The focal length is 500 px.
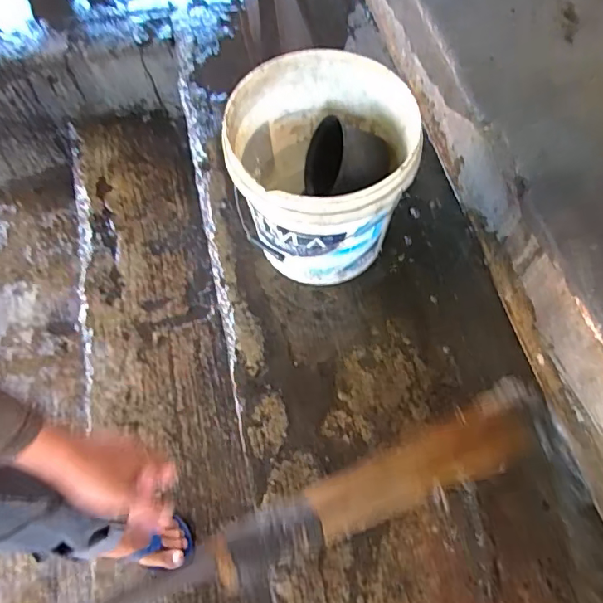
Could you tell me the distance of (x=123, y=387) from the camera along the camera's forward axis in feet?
3.772

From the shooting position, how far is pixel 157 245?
4.238 ft

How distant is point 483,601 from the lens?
2.531 ft

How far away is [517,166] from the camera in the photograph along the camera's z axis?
2.668ft

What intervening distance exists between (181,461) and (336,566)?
0.421m

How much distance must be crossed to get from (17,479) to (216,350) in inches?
23.92

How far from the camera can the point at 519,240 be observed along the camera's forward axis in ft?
2.769

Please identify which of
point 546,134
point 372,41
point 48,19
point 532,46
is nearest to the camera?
point 546,134

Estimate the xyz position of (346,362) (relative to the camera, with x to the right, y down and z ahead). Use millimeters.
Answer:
(84, 109, 922)

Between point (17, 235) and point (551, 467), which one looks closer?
point (551, 467)

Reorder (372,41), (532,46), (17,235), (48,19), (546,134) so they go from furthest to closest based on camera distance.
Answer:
(17,235) → (48,19) → (372,41) → (532,46) → (546,134)

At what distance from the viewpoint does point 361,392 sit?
2.965 feet

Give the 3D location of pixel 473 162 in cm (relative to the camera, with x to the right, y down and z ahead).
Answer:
(33.9, -27.5, 95.7)

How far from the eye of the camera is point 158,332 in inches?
47.28

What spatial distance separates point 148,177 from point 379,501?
1.057m

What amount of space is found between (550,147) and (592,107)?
11.7 centimetres

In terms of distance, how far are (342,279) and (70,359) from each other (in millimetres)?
875

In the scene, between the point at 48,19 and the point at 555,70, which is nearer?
the point at 555,70

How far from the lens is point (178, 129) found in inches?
57.48

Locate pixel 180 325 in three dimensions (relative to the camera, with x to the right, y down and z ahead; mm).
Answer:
(-282, 52, 1197)

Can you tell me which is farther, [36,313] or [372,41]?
[36,313]

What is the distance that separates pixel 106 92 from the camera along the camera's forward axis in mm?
1400

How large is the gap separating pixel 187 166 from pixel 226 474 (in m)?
0.804
